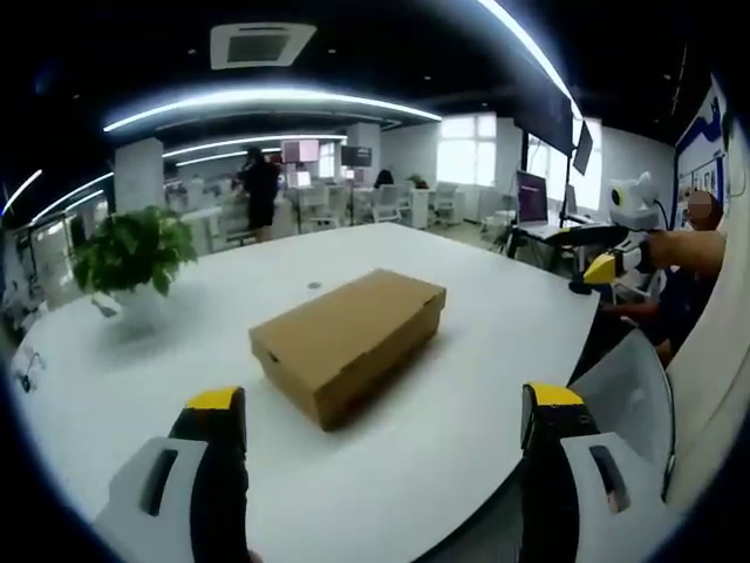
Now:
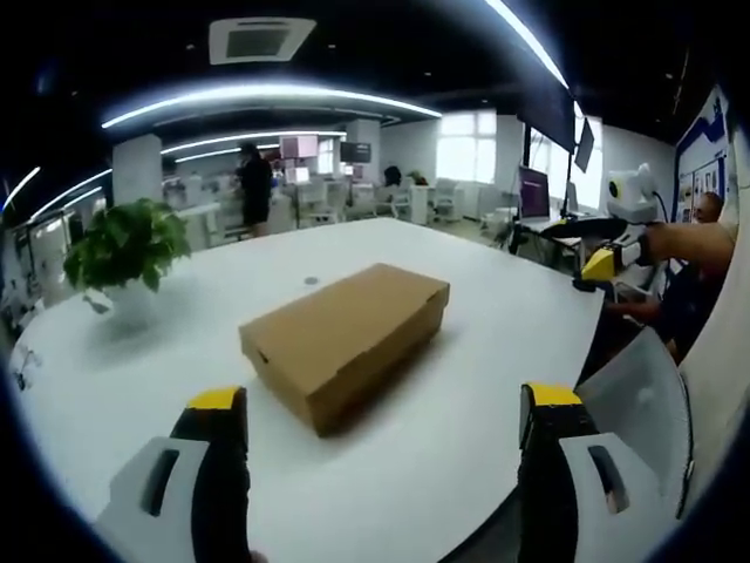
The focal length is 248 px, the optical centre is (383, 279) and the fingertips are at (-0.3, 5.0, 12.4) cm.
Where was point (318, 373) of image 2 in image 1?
[323, 371]
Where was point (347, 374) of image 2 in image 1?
[349, 374]
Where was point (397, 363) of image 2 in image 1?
[396, 363]
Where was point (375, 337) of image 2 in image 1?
[375, 339]
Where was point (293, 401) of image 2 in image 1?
[301, 398]
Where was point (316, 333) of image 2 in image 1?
[322, 335]
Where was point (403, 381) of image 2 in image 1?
[402, 381]
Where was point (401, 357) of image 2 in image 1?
[400, 358]
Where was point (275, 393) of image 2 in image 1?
[283, 391]
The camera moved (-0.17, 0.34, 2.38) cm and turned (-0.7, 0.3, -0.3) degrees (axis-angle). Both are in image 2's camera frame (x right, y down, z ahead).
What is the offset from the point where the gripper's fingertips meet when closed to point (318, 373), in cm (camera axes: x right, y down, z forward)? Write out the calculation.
Match in image 1: (323, 371)
Lens distortion: small
With the camera's turn undone = (323, 371) rotated by (0.7, -0.3, 0.3) degrees = (321, 367)
Disparity in y = 367 − 373 = -6 px, too small to triangulate
Depth ≈ 22.5 cm
Right of the camera ≈ -6.4 cm
Down from the camera ≈ 9.2 cm
From the fingertips = (right, down, depth) − fingertips = (-6.4, 9.2, 22.5) − (-0.3, 5.0, 12.4) = (-6.1, 4.2, 10.1) cm
Would the fingertips close on that exact spot? no
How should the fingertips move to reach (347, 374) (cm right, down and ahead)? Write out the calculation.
Match in image 1: (349, 374)
Lens distortion: small
With the camera's turn undone = (349, 374) rotated by (0.7, -0.3, 0.3) degrees = (347, 370)
Disparity in y = 370 − 374 = -4 px, too small to triangulate
Depth ≈ 24.3 cm
Right of the camera ≈ -3.8 cm
Down from the camera ≈ 9.9 cm
From the fingertips = (right, down, depth) − fingertips = (-3.8, 9.9, 24.3) − (-0.3, 5.0, 12.4) = (-3.5, 4.9, 11.9) cm
Would the fingertips close on that exact spot? no
